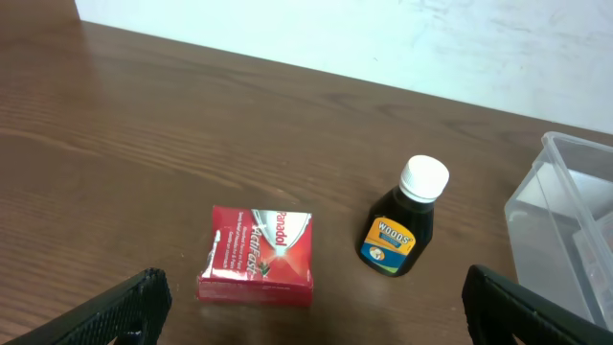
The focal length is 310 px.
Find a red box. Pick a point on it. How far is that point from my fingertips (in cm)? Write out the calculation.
Where the fingertips would meet: at (305, 283), depth ~ 9.5 cm
Red box: at (259, 254), depth ~ 23.8 cm
Forward = object depth - fingertip depth = 23.8 - 9.5 = 14.3 cm
Right of the fingertips ~ -3.7 cm
Down from the fingertips ~ 2.8 cm
Distance = sqrt(forward**2 + right**2 + down**2) = sqrt(14.3**2 + (-3.7)**2 + 2.8**2) = 15.0 cm
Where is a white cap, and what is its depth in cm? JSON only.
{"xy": [424, 178], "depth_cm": 21.4}
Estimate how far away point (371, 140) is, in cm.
43.9
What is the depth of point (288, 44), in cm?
57.2
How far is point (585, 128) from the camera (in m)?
0.58
